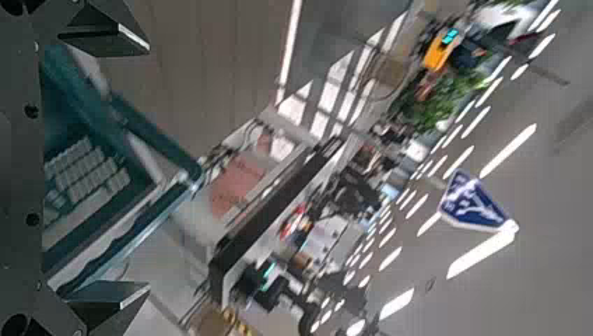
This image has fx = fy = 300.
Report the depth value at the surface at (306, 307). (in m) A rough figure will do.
1.71m from the camera.

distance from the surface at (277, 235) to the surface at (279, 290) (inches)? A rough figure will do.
Around 13in.

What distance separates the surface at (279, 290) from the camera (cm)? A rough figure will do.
It's 171cm away.

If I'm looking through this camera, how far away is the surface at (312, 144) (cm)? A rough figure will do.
It's 211cm away.

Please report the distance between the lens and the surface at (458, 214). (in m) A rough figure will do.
It's 1.94m away.

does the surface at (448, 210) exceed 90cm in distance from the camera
yes

